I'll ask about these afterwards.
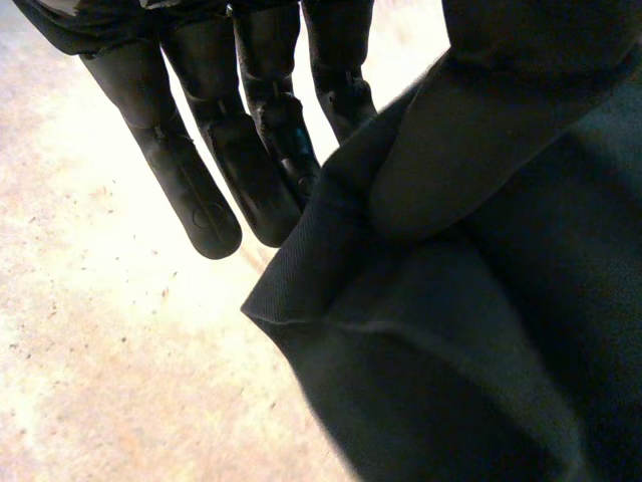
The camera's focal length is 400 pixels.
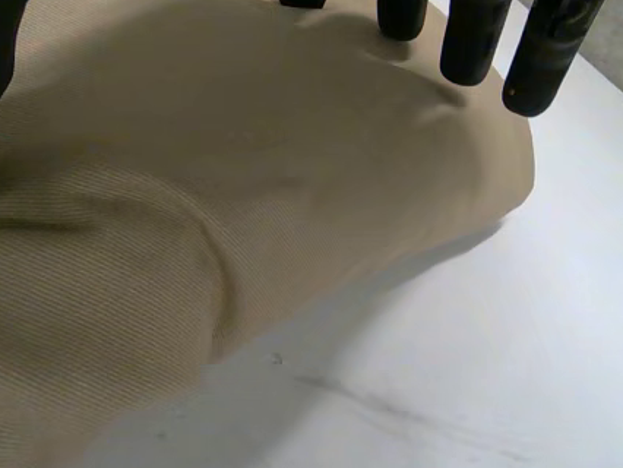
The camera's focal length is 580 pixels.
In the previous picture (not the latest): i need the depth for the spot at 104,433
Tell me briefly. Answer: The spot at 104,433 is at a depth of 0.635 metres.
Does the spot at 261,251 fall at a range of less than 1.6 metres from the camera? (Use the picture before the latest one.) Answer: yes
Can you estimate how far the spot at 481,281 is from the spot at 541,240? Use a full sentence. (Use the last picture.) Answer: The segment joining the spot at 541,240 and the spot at 481,281 has a length of 0.062 metres.
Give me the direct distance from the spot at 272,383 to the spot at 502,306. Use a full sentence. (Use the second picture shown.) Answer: A straight line from the spot at 272,383 to the spot at 502,306 would be 0.110 metres long.
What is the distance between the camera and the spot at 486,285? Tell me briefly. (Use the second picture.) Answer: The camera depth at the spot at 486,285 is 0.227 metres.
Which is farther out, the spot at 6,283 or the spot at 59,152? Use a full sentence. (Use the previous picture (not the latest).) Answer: Ranking the spot at 6,283 and the spot at 59,152 by depth, the farther comes out as the spot at 59,152.
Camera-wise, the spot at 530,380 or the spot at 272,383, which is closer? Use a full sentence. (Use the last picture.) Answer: Out of the spot at 530,380 and the spot at 272,383, closest to the camera is the spot at 272,383.
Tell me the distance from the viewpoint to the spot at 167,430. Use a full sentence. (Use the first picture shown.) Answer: As far as I can tell, the spot at 167,430 is 0.643 metres from the camera.
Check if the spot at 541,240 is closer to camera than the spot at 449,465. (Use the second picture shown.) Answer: no
